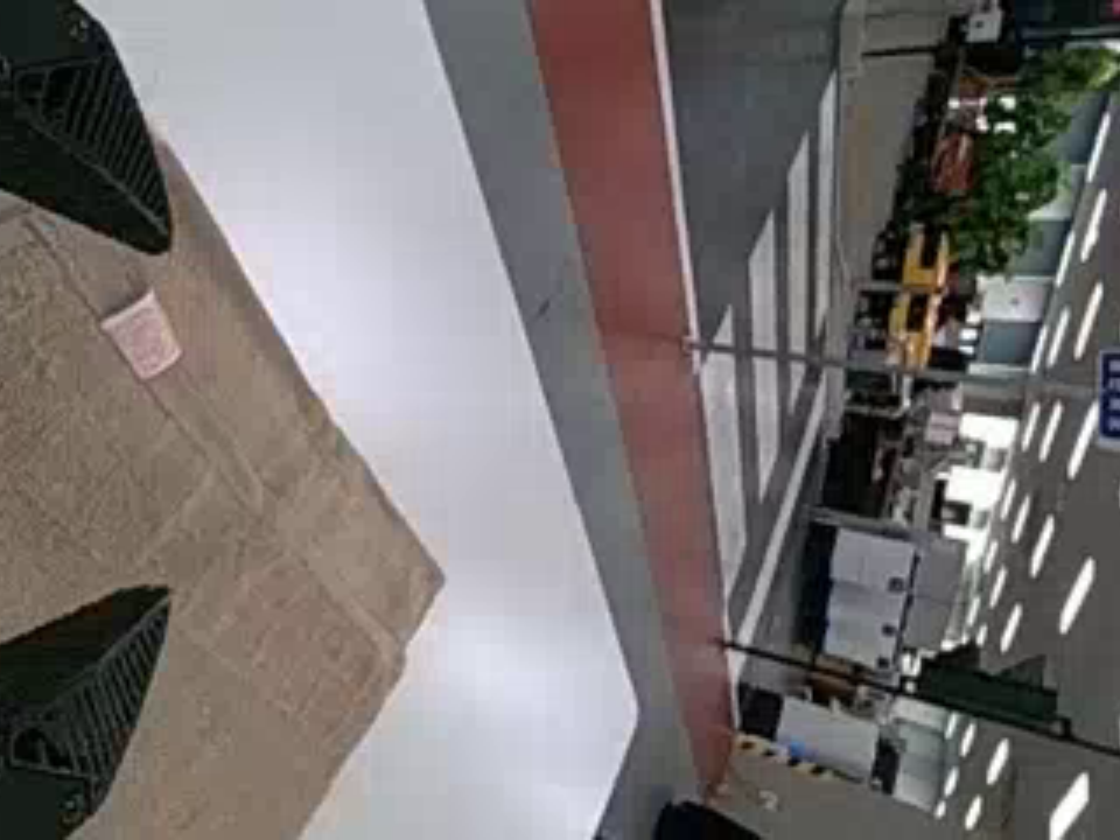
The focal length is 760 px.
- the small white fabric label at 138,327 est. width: 21 mm
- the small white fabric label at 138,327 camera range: 280 mm
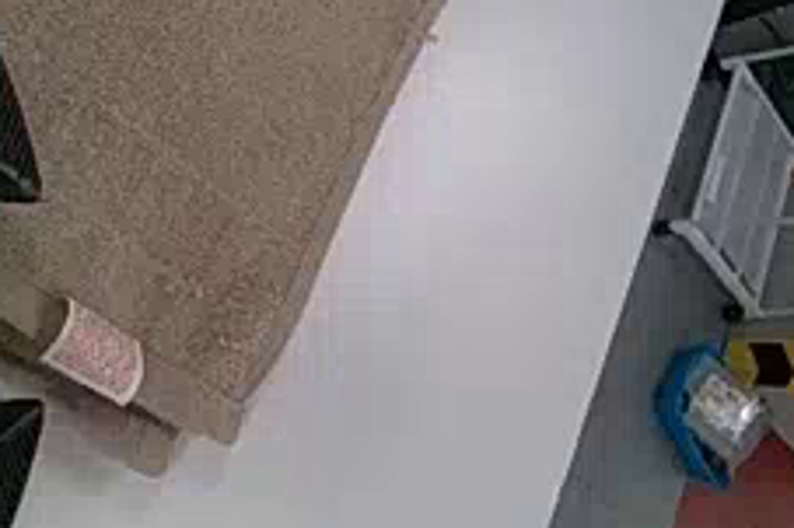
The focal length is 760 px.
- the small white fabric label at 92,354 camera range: 197 mm
